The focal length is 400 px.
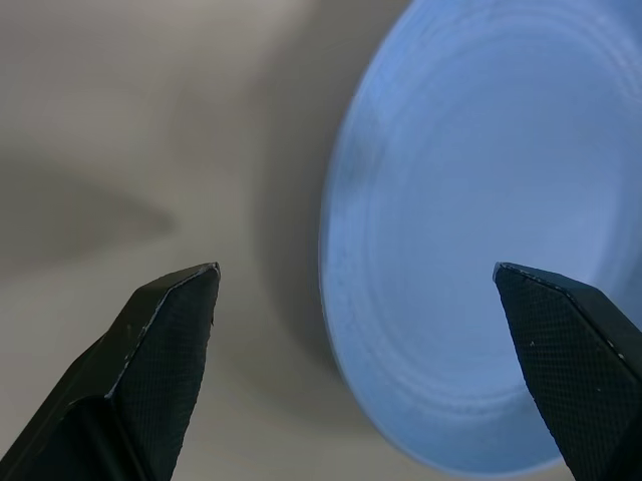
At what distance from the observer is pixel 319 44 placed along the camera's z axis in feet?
0.36

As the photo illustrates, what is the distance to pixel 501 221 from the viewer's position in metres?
0.15

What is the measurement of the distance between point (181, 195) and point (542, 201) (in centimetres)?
13.9

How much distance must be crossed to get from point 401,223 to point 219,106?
70 millimetres

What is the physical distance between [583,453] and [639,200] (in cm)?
15.7

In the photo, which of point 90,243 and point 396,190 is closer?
point 90,243

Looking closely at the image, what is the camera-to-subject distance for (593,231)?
0.17 m

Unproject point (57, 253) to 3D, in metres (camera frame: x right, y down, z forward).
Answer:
(-0.065, 0.002, 0.098)

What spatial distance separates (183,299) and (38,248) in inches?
1.73

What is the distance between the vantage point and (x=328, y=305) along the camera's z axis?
0.12 m

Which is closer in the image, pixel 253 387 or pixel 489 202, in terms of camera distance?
pixel 253 387

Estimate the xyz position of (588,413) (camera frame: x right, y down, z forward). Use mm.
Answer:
(46, 29, 68)

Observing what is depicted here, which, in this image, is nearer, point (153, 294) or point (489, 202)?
point (153, 294)

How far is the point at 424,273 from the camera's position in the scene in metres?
0.14

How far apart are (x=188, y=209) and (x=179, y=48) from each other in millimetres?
41

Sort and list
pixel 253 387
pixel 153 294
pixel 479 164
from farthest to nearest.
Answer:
pixel 479 164
pixel 253 387
pixel 153 294

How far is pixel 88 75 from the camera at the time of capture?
9.3 centimetres

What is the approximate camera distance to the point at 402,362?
14.8cm

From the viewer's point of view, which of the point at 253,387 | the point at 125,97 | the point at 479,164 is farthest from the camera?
the point at 479,164

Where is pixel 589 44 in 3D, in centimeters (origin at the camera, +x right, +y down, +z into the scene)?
(10.6, -8.0, 15.3)

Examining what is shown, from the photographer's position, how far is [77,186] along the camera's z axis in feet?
0.32

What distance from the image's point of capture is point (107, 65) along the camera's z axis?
9.4 centimetres

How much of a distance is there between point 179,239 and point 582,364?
9.6 cm
